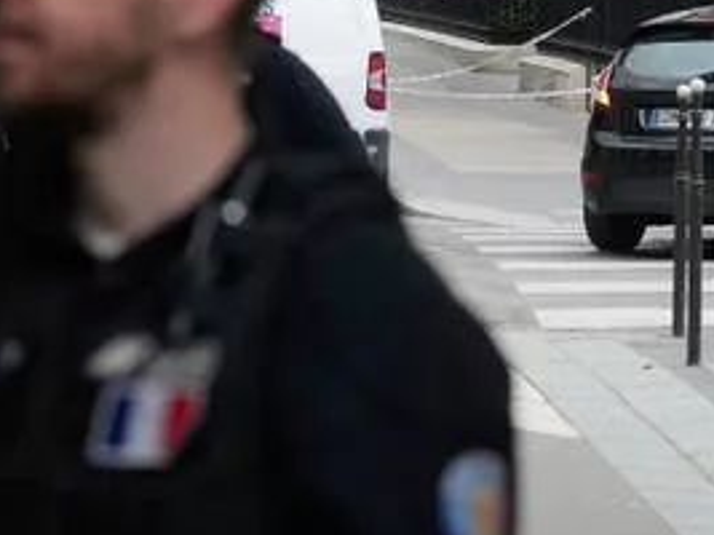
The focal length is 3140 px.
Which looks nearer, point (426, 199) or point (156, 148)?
point (156, 148)

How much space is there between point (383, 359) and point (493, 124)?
29823 millimetres

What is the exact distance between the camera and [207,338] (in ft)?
7.56

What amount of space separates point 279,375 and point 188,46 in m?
0.27

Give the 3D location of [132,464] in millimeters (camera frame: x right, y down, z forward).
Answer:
(-164, 144, 2306)

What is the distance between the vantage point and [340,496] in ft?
7.40

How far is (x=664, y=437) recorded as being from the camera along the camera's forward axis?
11340 millimetres

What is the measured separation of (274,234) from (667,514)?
24.6 ft

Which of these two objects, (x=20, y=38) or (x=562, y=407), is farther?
(x=562, y=407)

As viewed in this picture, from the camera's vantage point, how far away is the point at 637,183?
60.7ft

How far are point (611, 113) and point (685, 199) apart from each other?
548 cm

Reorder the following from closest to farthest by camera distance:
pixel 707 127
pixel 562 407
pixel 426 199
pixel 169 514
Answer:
1. pixel 169 514
2. pixel 562 407
3. pixel 707 127
4. pixel 426 199

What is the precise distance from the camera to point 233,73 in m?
2.44

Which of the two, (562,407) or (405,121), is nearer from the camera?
(562,407)

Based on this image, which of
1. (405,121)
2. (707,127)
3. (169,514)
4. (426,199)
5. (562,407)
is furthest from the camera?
(405,121)

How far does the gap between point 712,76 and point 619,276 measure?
5.22 feet

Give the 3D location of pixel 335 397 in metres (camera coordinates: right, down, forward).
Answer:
(-0.02, 0.09, 2.25)

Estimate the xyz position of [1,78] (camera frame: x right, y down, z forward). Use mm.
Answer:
(-270, -143, 2394)

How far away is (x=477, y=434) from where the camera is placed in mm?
2291

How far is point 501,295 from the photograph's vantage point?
53.9 ft

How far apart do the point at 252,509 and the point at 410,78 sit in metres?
37.6

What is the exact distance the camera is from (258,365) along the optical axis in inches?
90.5

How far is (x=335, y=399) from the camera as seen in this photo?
2257mm
